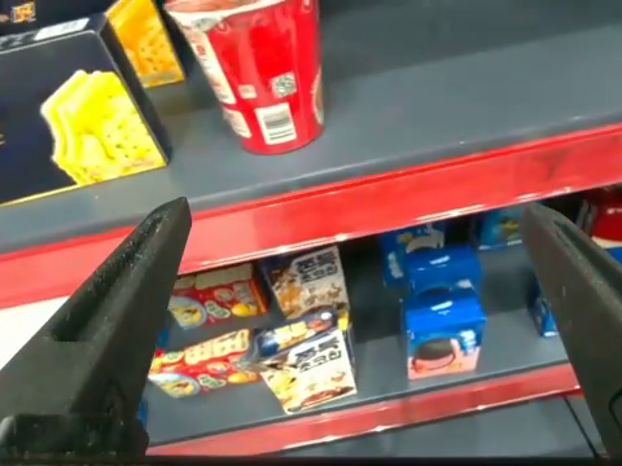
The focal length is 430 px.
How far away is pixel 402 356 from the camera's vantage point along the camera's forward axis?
62.5 cm

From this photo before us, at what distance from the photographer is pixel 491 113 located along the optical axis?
31.2cm

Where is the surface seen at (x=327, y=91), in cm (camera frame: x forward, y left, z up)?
(36.7, -1.4, 12.0)

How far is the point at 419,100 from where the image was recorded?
1.105 feet

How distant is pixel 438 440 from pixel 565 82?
0.640 metres

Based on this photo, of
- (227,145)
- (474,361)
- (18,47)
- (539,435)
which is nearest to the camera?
(18,47)

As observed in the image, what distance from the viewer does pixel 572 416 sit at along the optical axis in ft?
2.570

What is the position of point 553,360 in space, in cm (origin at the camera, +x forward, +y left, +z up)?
(58.5, -33.4, -17.5)

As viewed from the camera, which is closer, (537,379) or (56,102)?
(56,102)

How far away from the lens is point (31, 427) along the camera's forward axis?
61 millimetres

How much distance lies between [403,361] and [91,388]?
597 mm

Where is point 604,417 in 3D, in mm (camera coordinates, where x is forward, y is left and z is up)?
(86, -60, -38)

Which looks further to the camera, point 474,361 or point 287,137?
point 474,361

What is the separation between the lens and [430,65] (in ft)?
1.220

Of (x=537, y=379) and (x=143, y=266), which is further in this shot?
(x=537, y=379)

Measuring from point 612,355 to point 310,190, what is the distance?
221 millimetres

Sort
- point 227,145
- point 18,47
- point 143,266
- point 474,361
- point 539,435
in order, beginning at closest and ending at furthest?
point 143,266, point 18,47, point 227,145, point 474,361, point 539,435

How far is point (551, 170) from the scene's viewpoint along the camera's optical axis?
0.293 metres

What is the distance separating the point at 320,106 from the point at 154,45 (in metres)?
0.192

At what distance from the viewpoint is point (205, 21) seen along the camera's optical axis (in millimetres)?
236

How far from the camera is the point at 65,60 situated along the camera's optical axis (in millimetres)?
266

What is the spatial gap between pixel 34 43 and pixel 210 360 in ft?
1.436
